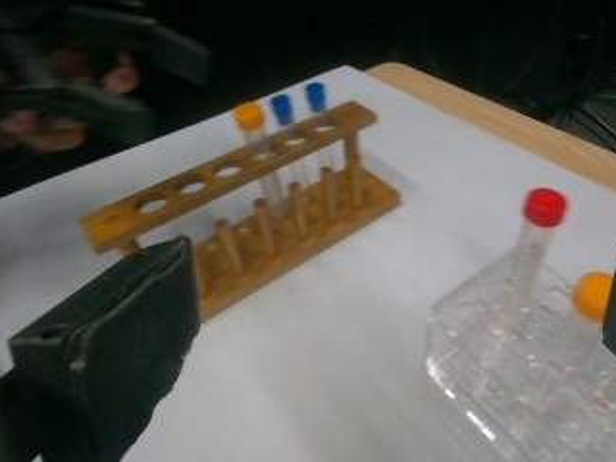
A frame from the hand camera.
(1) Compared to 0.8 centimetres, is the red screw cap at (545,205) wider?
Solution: yes
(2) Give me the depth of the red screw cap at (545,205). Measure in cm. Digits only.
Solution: 21.1
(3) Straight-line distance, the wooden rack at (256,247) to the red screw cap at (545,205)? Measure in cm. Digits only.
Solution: 23.0
